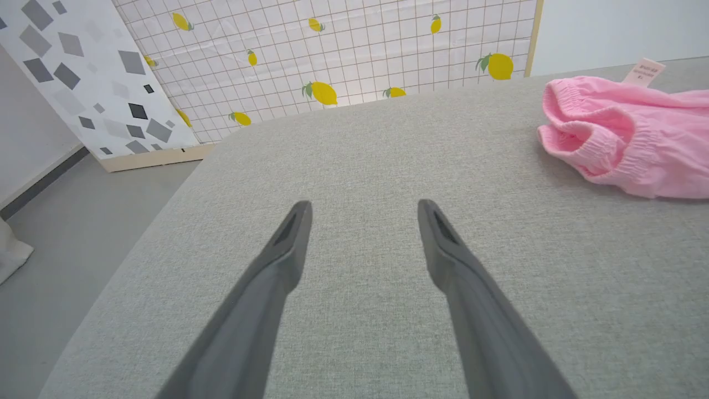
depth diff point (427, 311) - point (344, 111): -26.1 cm
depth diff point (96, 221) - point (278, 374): 84.1 cm
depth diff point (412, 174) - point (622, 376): 13.8 cm
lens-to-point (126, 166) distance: 123.0 cm
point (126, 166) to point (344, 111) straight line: 129.8 cm
